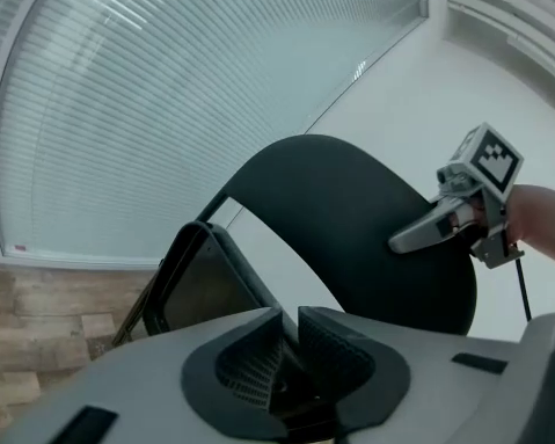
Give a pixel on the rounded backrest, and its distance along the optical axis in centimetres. (x=351, y=227), 22.9 centimeters
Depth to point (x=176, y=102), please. 46.8 centimeters
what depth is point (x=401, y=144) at 71.1 centimeters
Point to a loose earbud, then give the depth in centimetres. Not in frame
